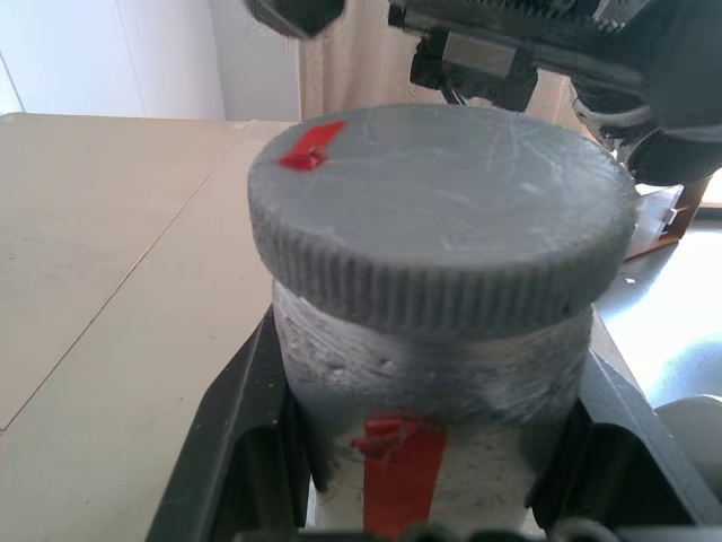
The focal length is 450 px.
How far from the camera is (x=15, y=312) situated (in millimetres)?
317

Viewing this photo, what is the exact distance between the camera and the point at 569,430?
0.210 feet

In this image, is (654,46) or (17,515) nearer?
(654,46)

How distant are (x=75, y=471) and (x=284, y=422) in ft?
0.72

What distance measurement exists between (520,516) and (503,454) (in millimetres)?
18

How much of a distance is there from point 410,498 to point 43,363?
0.987 ft

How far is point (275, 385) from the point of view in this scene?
2.52 inches

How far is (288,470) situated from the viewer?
0.205 ft

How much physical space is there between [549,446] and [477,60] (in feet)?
0.26

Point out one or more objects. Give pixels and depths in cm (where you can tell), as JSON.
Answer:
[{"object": "jar", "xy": [434, 425], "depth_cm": 5.7}, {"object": "lid", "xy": [441, 209]}]

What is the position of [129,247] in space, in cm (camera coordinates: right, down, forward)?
(-20.7, -2.2, 39.1)

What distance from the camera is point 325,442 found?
0.207ft

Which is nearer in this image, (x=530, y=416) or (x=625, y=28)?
(x=530, y=416)

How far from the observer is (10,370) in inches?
10.68

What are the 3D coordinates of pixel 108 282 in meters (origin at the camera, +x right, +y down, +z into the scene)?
(-0.201, 0.008, 0.348)

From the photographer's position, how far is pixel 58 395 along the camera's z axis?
256 millimetres

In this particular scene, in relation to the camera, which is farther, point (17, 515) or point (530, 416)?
point (17, 515)

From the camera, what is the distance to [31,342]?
11.53 inches
